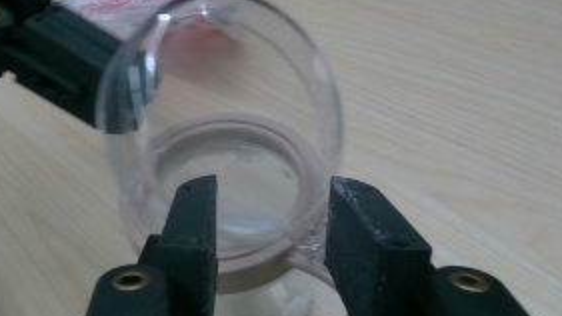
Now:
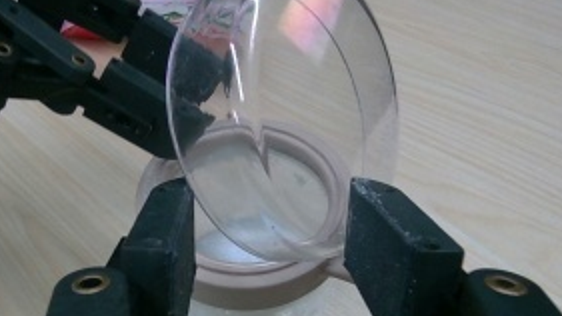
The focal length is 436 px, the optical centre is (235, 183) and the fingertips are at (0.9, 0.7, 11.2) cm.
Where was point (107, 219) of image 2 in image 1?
[112, 218]
